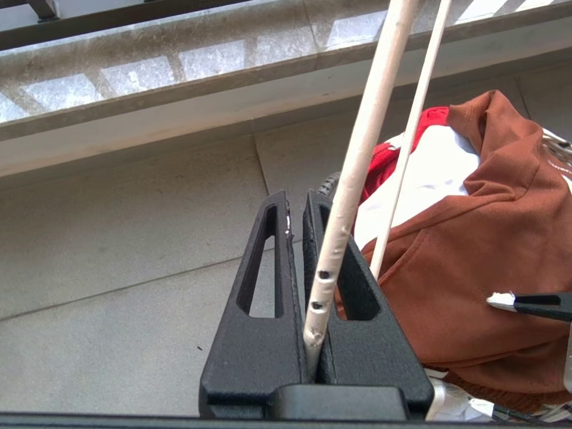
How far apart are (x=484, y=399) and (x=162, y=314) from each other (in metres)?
0.54

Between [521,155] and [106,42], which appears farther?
[106,42]

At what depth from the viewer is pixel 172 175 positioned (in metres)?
0.76

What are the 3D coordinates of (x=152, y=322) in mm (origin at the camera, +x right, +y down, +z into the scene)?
(-255, 204, 724)

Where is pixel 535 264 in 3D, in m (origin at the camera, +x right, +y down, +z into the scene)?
(0.204, 0.041, 0.331)

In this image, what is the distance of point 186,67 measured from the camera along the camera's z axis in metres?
0.52

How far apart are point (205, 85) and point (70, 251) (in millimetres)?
437

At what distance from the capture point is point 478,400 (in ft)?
1.35

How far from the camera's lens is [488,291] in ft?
1.10

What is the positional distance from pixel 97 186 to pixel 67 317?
0.838ft

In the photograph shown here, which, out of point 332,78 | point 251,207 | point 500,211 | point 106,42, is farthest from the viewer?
point 251,207

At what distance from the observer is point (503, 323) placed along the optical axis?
1.102 ft

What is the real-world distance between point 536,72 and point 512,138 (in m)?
0.65

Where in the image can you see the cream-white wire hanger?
[357,166]

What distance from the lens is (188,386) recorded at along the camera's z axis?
0.71 meters

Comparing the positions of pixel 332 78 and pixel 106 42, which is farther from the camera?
pixel 332 78

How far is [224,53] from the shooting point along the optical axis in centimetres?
52.8

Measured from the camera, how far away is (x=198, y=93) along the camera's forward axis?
1.809 feet
